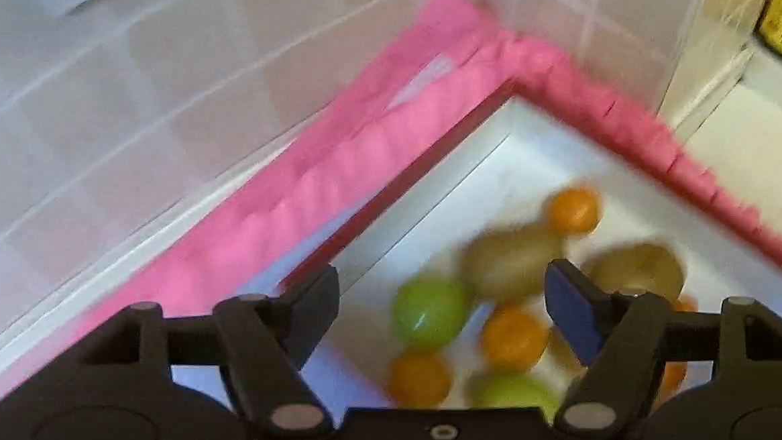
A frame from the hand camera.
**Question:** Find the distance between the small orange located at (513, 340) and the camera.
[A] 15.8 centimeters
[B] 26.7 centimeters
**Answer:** B

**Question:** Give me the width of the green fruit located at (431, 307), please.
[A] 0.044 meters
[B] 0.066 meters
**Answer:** A

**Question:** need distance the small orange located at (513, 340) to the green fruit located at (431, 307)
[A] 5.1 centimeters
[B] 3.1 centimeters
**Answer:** A

